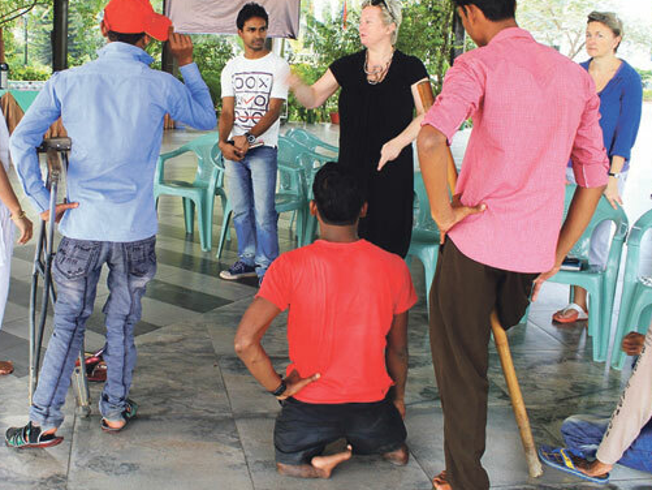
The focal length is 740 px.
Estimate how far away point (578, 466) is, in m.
2.543
